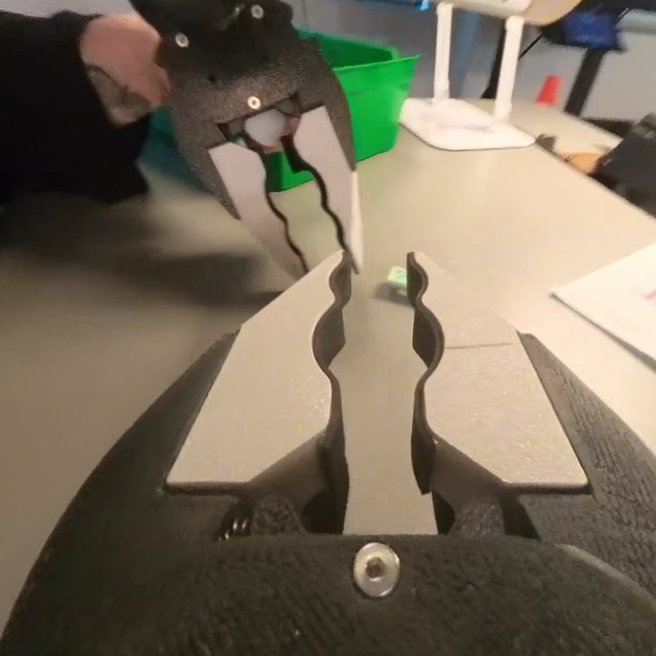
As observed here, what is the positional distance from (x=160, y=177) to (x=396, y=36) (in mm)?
2781

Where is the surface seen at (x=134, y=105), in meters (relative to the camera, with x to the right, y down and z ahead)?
(-0.128, -0.153, 0.278)

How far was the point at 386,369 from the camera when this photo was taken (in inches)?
8.82

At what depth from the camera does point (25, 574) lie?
16.1cm

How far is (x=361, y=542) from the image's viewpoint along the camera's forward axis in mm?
56

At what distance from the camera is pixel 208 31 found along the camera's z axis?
0.633 feet

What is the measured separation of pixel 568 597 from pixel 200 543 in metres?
0.05

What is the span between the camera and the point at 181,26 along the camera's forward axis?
195mm

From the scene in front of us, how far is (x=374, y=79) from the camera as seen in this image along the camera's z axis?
1.220ft

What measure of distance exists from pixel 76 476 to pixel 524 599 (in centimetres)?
18.6

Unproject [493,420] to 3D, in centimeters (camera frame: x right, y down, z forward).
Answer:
(3.1, 1.7, 7.2)

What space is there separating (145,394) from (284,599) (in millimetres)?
181

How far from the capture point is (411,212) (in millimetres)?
358

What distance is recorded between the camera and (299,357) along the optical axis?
0.299ft

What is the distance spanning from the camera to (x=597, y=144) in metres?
0.54

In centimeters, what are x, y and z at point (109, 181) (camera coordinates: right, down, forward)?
(-16.7, -11.9, 33.2)
